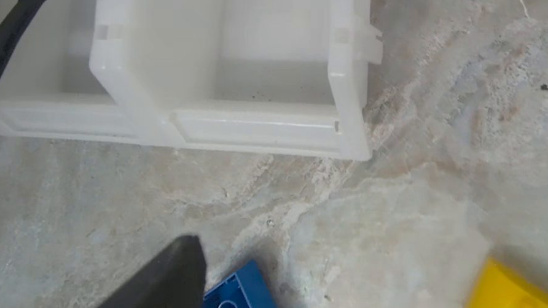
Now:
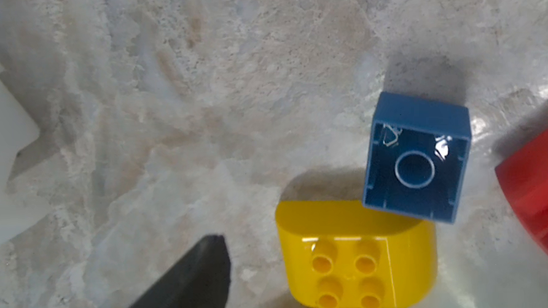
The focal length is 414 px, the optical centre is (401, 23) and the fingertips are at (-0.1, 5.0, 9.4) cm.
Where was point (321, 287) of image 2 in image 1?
out of view
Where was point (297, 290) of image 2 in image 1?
out of view
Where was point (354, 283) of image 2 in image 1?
out of view
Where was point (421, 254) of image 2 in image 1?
out of view
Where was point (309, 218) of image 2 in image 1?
[519, 281]
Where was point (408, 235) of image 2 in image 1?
out of view
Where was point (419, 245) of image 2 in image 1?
out of view
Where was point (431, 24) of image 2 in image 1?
out of view
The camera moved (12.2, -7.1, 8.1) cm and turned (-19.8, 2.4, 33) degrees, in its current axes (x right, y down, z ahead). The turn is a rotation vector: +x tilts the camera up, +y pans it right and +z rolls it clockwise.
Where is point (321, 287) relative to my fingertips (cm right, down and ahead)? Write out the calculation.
Match in image 1: out of view, so can't triangulate
Depth ~ 15.5 cm
Right of the camera ~ -2.9 cm
Down from the camera ~ 9.3 cm
From the fingertips = (right, down, depth) - fingertips = (-2.9, 9.3, 15.5) - (-0.1, 5.0, 9.4) = (-2.8, 4.3, 6.1) cm
Is that point where the fingertips would close? no
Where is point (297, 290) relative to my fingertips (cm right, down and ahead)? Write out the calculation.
Match in image 1: out of view, so can't triangulate
Depth ~ 16.2 cm
Right of the camera ~ -4.0 cm
Down from the camera ~ 9.8 cm
From the fingertips = (right, down, depth) - fingertips = (-4.0, 9.8, 16.2) - (-0.1, 5.0, 9.4) = (-3.9, 4.8, 6.8) cm
Is that point where the fingertips would close? no
